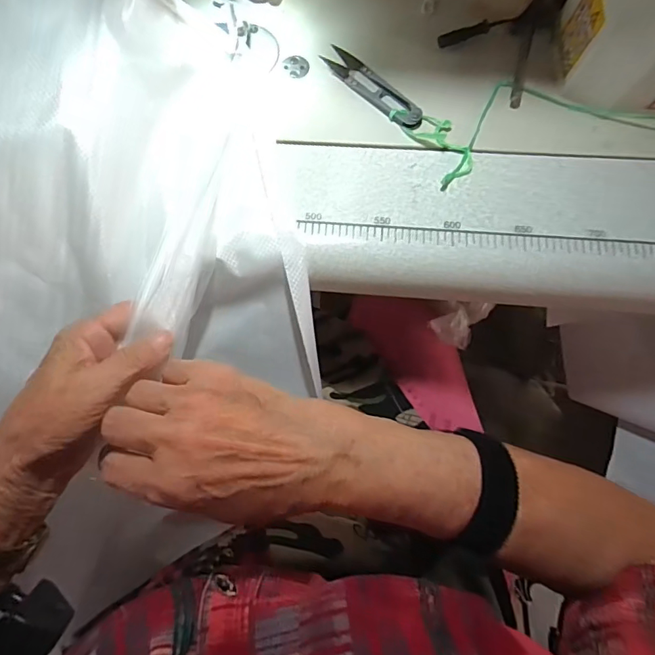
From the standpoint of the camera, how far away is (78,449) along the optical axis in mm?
265

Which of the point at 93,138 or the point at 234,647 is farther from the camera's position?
the point at 93,138

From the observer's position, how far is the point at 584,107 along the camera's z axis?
0.364 meters

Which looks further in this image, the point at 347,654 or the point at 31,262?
the point at 31,262

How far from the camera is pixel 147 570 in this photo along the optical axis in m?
0.346

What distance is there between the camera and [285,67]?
0.365 metres

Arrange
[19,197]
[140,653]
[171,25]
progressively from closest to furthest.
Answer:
[140,653], [19,197], [171,25]

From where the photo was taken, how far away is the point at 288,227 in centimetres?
33.6

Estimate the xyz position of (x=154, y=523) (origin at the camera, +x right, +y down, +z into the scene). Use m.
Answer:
(-0.131, 0.145, 0.354)

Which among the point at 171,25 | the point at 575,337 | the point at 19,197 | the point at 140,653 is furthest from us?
the point at 575,337

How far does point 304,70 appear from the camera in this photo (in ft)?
1.200

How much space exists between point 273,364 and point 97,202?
17.5 centimetres

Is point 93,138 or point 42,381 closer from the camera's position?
point 42,381

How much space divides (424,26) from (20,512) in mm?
446

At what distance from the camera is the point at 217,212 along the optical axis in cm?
32.7

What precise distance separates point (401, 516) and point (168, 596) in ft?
0.435

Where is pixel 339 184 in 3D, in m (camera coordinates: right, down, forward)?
(0.008, -0.109, 0.346)

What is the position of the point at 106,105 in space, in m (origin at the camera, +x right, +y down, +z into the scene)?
(-0.141, -0.142, 0.273)

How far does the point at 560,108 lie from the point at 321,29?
19.9cm

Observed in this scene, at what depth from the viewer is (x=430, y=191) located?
34.7 centimetres

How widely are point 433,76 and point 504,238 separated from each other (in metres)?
0.145

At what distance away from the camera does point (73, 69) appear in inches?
10.27

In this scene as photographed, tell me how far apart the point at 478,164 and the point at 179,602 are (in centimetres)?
34.2
